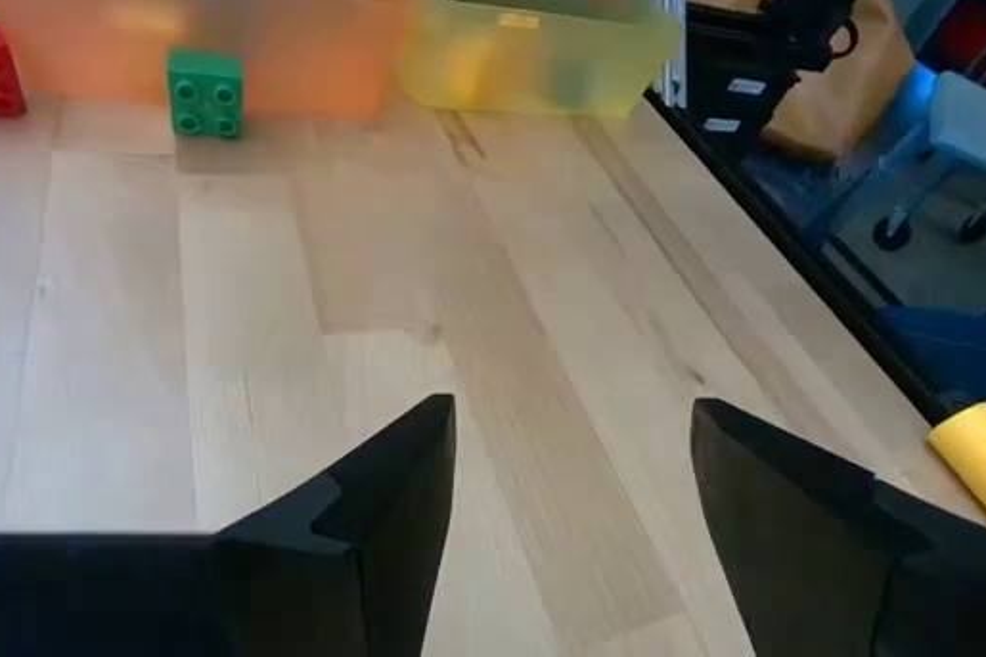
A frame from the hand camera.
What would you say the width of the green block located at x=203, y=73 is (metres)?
0.031
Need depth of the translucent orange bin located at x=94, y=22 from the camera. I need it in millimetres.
268
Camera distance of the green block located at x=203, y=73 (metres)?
0.276
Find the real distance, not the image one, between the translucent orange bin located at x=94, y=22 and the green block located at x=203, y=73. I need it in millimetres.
49
